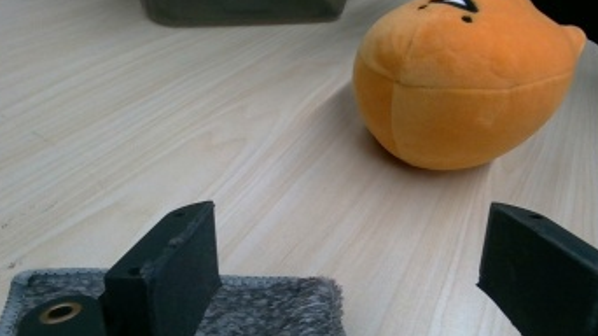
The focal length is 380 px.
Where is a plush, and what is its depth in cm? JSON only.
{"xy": [467, 58], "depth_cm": 19.1}
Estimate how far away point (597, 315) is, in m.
0.066
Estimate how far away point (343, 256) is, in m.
0.207
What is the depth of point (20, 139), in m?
0.223
